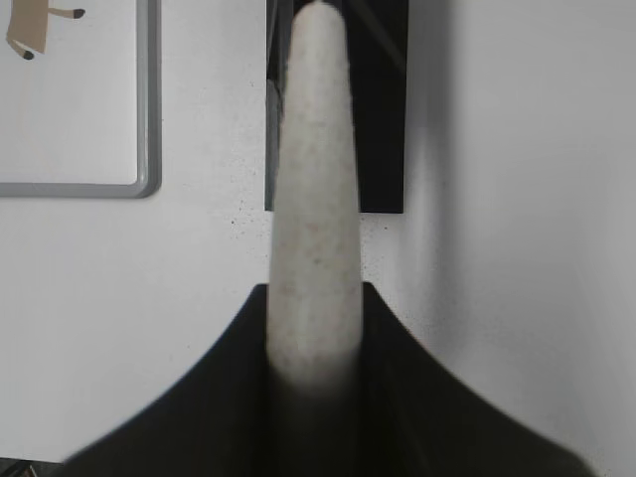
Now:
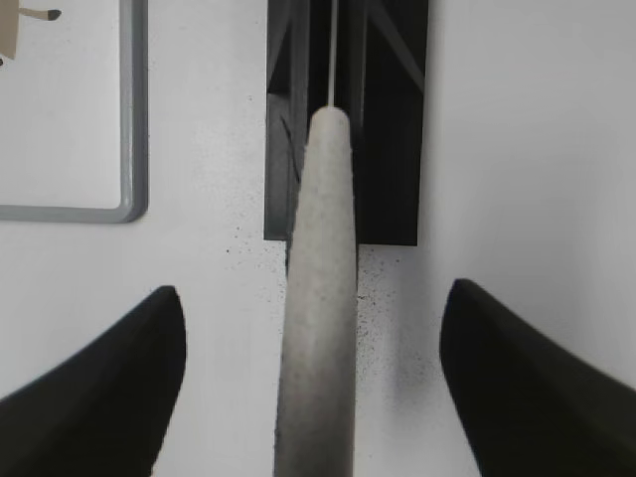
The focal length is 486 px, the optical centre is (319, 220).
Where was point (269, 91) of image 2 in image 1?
[268, 77]
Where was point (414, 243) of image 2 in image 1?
[401, 211]
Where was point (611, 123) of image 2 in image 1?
[574, 100]
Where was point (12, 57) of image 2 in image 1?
[41, 50]
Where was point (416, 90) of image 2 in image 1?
[399, 73]
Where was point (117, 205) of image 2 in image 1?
[134, 181]
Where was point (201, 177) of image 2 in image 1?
[208, 156]
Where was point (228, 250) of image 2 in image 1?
[232, 222]
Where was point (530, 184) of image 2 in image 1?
[503, 156]
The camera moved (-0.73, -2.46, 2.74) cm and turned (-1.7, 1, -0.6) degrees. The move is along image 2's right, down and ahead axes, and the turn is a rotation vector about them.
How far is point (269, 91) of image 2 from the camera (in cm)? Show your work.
Same point in image 1: (268, 77)
Lens distortion: small
Corrected for the turn = (268, 77) rotated by (1.7, -1, 0.6) degrees = (260, 60)
Disparity in y = 60 − 91 = -31 px
Pixels from centre = 60 − 220 = -160 px
Depth = (focal length × move down − pixels from centre × move ahead) ÷ disparity = (486 × (-2.46) − (-160) × 2.74) ÷ (-31) = (-1195.56 − (-438.4)) ÷ (-31) = -757.16 ÷ (-31) = 24.4 cm
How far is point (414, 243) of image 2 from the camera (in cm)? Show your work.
Same point in image 1: (401, 211)
Lens distortion: small
Corrected for the turn = (401, 211) rotated by (1.7, -1, 0.6) degrees = (393, 197)
Disparity in y = 197 − 243 = -46 px
Pixels from centre = 197 − 220 = -23 px
Depth = (focal length × move down − pixels from centre × move ahead) ÷ disparity = (486 × (-2.46) − (-23) × 2.74) ÷ (-46) = (-1195.56 − (-63.02)) ÷ (-46) = -1132.54 ÷ (-46) = 24.6 cm
